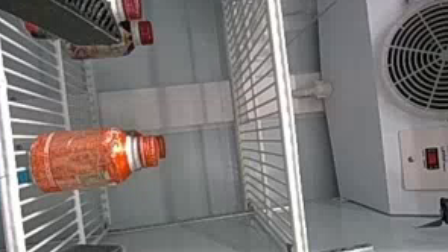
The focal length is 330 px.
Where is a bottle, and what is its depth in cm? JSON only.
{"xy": [91, 158], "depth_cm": 35.3}
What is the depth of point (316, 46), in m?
0.71
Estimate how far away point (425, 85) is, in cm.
48.1
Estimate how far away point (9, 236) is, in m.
0.31
